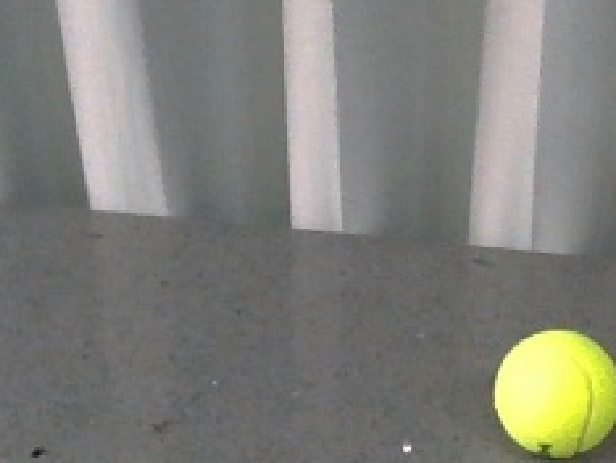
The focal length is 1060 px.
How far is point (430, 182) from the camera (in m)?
0.75
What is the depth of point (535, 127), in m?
0.71
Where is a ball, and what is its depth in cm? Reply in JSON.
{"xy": [559, 390], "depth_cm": 53.0}
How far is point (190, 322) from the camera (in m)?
0.66
